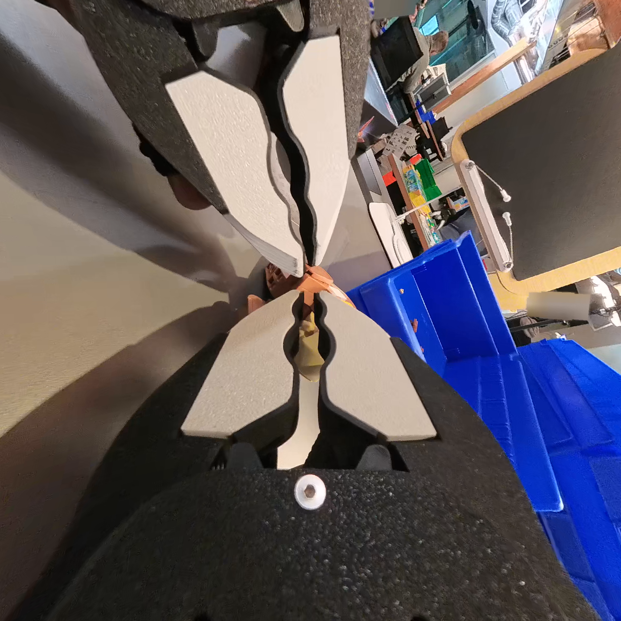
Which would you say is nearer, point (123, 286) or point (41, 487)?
point (41, 487)

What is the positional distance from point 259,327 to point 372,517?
6.8cm

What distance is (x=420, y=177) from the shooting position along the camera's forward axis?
1.834 metres

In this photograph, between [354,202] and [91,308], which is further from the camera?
[354,202]

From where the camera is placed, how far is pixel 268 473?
0.052m

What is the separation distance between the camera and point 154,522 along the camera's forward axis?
0.045 meters

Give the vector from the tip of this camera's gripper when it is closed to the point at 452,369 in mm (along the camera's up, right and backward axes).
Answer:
(-105, 231, -281)

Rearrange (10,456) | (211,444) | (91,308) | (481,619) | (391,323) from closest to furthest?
(481,619), (211,444), (10,456), (91,308), (391,323)

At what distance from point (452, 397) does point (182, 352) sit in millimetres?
130

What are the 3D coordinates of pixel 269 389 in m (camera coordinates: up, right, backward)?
(-0.023, -0.012, -0.075)

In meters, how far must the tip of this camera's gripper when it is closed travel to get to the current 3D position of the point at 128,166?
0.128

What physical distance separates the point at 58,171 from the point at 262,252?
4.07 inches

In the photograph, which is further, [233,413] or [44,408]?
[44,408]

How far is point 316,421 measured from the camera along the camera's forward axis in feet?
0.678

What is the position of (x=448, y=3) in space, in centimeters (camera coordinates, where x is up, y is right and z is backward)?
(543.1, 244.5, -460.8)

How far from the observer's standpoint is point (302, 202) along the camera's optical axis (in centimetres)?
12.5

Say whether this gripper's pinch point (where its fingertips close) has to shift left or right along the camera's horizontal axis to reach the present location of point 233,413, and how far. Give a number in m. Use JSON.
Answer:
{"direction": "left", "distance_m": 0.020}

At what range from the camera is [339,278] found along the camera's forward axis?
30.6cm

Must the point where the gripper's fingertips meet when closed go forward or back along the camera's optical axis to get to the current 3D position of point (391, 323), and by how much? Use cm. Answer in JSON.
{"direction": "forward", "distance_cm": 6.1}

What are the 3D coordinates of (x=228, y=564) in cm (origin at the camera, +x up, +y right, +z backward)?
(-4.0, -1.3, -4.1)

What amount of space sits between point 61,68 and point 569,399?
517 mm

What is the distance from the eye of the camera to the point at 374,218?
1.525ft

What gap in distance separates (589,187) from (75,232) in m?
0.667

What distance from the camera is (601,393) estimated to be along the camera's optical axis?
0.967 feet

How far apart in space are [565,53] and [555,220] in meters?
6.608

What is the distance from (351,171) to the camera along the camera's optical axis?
45.5 cm

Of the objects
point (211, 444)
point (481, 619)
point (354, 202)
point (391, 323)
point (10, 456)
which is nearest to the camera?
point (481, 619)
